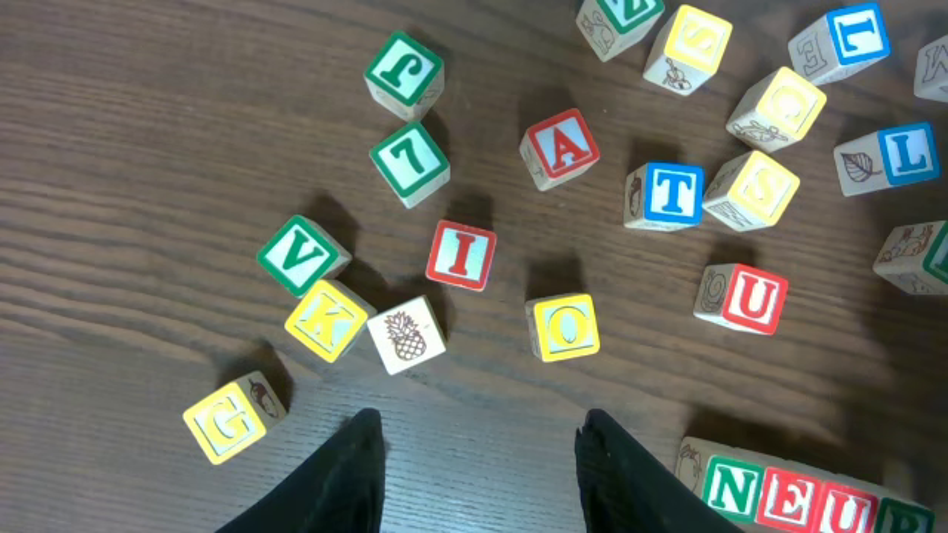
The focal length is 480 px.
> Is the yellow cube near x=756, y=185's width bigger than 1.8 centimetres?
Yes
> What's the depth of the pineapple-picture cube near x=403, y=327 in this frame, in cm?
The estimated depth of the pineapple-picture cube near x=403, y=327 from the camera is 23.4 centimetres.
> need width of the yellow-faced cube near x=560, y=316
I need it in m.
Side to side, the width of the yellow-faced cube near x=560, y=316 is about 0.032 metres.
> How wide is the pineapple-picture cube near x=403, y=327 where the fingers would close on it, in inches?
The true width of the pineapple-picture cube near x=403, y=327 is 1.2 inches.
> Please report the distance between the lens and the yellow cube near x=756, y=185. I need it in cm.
The depth of the yellow cube near x=756, y=185 is 24.7 centimetres.
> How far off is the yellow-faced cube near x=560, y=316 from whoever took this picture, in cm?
The yellow-faced cube near x=560, y=316 is at a depth of 23.9 centimetres.
